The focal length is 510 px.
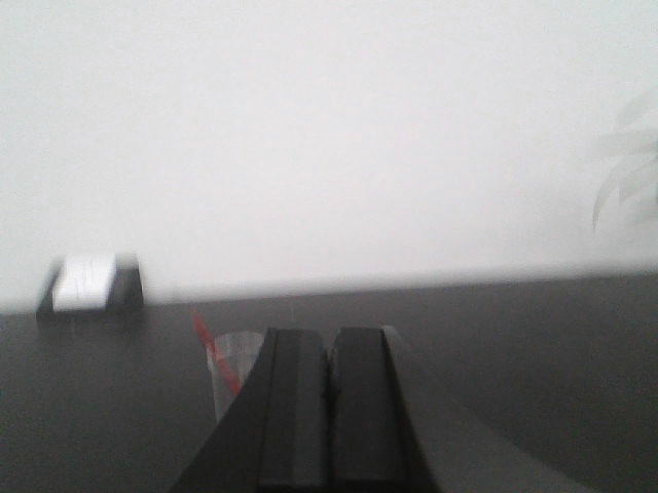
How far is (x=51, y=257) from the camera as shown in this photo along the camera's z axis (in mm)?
905

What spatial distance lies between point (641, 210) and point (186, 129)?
0.811 metres

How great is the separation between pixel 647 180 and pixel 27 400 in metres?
1.000

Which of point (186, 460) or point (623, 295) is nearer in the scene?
point (186, 460)

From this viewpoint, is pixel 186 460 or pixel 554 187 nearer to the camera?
pixel 186 460

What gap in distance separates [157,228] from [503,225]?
0.614 meters

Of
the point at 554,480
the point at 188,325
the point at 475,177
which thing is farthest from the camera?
the point at 475,177

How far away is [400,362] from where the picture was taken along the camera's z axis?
0.329 ft

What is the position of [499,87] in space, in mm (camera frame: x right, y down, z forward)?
(285, -236, 855)

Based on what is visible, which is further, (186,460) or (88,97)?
(88,97)

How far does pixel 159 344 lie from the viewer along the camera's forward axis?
28.12 inches

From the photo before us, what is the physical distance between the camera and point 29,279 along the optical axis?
913mm

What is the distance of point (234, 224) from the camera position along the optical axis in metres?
0.901

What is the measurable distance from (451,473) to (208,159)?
850 mm

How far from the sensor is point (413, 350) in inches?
25.75

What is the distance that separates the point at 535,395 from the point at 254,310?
45.3 centimetres

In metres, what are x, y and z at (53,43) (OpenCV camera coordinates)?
(-0.438, -0.297, 0.819)

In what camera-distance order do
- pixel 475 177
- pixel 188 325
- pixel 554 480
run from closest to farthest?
1. pixel 554 480
2. pixel 188 325
3. pixel 475 177

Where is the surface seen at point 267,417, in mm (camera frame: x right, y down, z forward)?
(-10, 31, 84)

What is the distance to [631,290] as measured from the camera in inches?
31.95

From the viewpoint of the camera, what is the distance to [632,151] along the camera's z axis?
0.890 meters

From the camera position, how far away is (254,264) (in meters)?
0.919

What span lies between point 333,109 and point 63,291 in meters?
0.547
